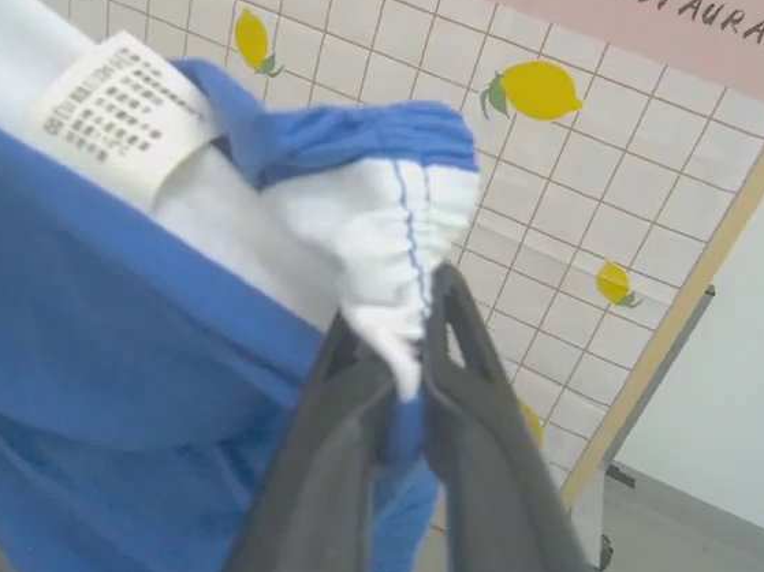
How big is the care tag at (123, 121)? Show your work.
Physical size ~ 2.4 cm
Endpoints: (79, 171), (172, 67)
Size in pixels = sqrt((172 - 79)**2 + (171 - 67)**2) = 140 px
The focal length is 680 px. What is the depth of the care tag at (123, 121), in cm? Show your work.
Depth = focal length * physical size / size in pixels = 680 * 2.4 / 140 = 11.7 cm
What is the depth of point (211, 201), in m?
0.116
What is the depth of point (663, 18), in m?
0.536
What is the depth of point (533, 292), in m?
0.660
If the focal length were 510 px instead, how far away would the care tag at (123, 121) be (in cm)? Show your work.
Depth = focal length * physical size / size in pixels = 510 * 2.4 / 140 = 8.7 cm
